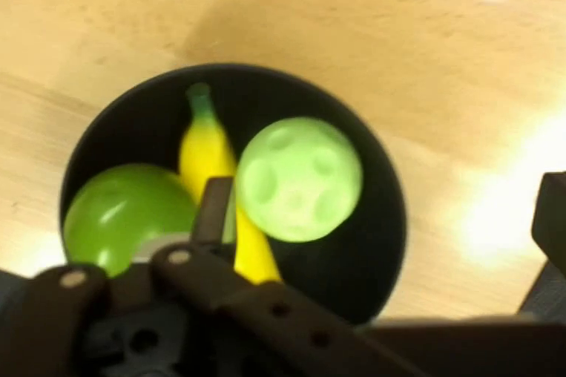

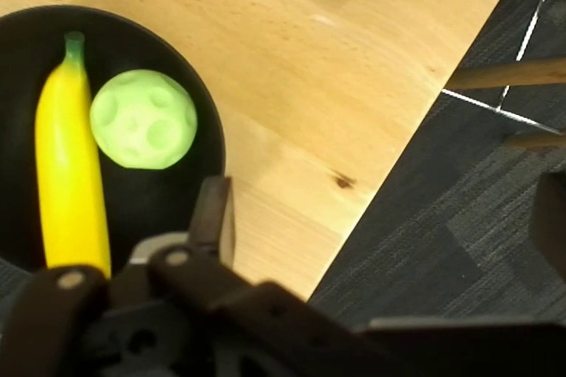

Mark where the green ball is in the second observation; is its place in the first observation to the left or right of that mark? right
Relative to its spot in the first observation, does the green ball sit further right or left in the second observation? left
